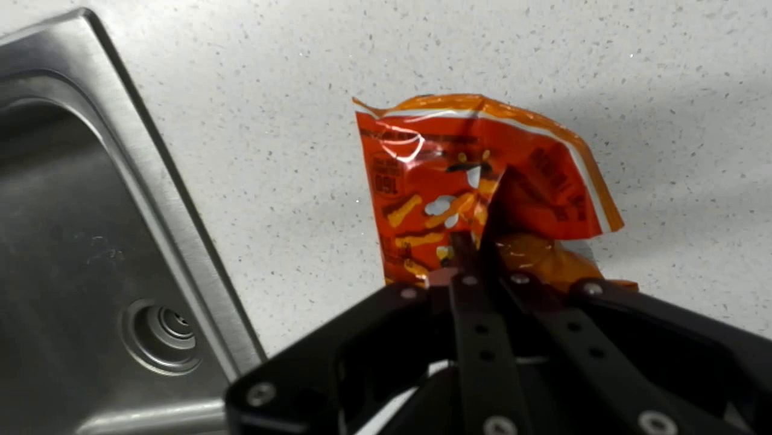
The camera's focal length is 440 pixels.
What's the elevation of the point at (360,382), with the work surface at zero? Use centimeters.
20.7
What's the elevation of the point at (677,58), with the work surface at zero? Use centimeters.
0.0
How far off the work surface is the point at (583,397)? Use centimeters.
21.9
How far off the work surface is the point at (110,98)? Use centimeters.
0.0
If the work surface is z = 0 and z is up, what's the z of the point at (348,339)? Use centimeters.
20.7
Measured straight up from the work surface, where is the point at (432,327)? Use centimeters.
18.7
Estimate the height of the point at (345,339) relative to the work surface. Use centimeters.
20.7
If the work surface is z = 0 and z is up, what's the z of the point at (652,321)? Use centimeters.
19.1
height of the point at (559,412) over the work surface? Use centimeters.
22.1
